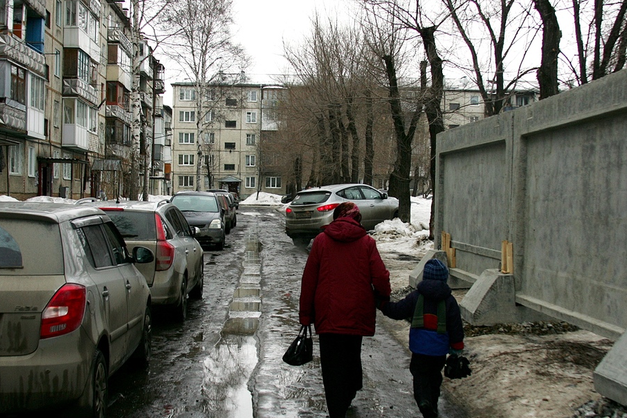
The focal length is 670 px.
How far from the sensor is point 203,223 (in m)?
18.5

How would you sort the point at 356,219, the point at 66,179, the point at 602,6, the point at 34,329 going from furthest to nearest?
the point at 66,179
the point at 602,6
the point at 356,219
the point at 34,329

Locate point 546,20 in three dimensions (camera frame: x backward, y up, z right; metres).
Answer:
(-11.71, 3.25, 4.01)

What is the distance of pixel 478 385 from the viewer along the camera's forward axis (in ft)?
19.6

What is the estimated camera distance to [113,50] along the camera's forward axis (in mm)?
51770

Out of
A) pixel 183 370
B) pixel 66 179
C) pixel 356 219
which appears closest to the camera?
pixel 356 219

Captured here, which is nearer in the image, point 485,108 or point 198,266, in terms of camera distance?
point 198,266

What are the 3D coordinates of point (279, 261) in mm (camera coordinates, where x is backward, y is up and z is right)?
(-16410, -1296, -844)

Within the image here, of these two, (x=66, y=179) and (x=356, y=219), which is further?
(x=66, y=179)

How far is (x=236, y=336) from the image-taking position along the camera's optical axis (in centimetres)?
796

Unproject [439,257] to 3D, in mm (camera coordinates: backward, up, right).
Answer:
(-9969, -719, 1858)

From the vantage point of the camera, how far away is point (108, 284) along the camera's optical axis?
5005 millimetres

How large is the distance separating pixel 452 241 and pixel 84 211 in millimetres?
5996

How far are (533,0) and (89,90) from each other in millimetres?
34919

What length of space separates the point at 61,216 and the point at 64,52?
38820 mm

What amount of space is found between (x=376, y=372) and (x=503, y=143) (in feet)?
10.9

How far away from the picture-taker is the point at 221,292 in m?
11.6

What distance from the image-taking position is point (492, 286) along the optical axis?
24.9ft

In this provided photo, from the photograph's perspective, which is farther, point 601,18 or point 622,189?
point 601,18

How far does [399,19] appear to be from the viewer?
18663 mm

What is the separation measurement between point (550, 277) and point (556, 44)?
636cm

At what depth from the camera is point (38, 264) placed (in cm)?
419

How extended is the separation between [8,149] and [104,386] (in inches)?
1205
